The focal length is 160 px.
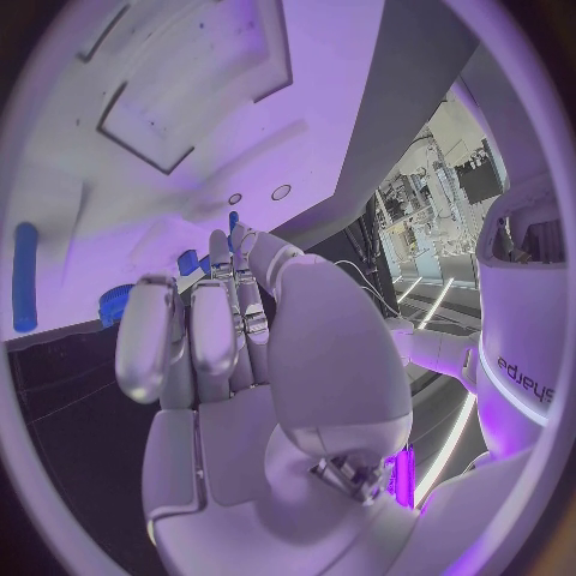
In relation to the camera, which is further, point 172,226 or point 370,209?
point 370,209

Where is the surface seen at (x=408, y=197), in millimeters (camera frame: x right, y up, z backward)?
(2623, 1507, -2555)

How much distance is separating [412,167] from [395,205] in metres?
1.309

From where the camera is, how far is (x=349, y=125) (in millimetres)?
108

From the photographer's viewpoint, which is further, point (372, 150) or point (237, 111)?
point (372, 150)

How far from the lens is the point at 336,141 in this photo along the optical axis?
4.86 inches

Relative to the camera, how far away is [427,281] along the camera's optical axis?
3.109 meters

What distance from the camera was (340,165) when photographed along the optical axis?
0.167 metres

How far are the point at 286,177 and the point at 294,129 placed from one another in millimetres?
49

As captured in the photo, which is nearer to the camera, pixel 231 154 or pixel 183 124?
pixel 183 124

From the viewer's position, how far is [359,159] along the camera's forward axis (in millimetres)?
170

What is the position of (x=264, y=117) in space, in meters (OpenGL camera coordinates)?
(-0.010, 0.080, -0.075)

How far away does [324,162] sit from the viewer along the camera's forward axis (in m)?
0.150

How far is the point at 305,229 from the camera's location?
0.376 meters

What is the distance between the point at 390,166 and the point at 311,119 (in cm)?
24.2

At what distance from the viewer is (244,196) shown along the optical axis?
13.5cm

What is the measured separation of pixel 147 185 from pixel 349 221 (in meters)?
0.607

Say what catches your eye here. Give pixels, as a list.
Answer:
- board [96,204]
- gear [114,304]
- blue cylinder [24,294]
